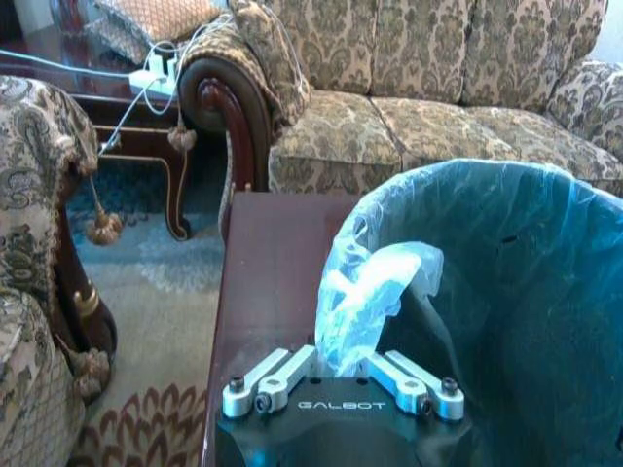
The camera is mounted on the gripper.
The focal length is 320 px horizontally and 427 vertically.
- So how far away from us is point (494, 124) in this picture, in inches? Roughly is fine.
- Roughly 63 inches.
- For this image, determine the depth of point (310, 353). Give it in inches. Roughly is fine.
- I'd estimate 7 inches.
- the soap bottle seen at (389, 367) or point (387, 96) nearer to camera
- I'd need a view that shows the soap bottle, and this one doesn't.
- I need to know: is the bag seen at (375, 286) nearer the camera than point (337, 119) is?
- Yes.
